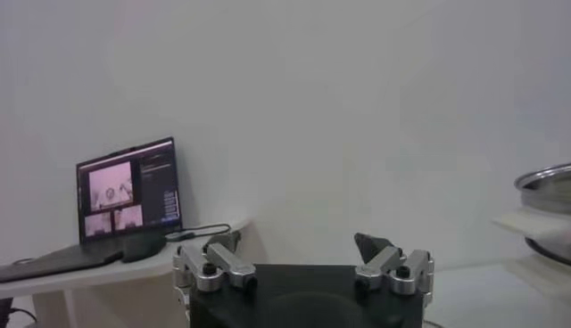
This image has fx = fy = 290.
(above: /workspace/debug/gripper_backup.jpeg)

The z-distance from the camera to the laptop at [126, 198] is 85 cm.
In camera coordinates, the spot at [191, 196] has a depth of 84 cm.
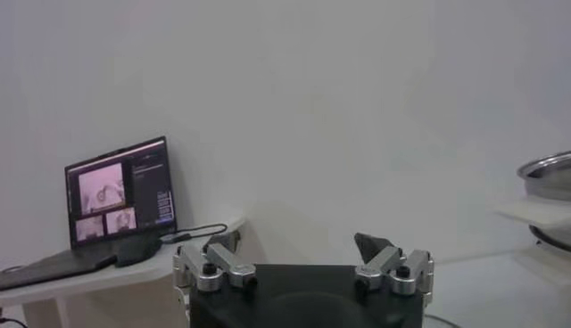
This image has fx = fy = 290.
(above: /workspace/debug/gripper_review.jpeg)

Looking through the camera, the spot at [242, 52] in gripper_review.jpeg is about 77 cm away.
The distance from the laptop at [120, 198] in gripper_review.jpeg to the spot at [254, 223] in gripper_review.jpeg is 39 cm.
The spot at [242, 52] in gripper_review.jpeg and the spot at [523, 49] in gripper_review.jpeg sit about 63 cm from each other.
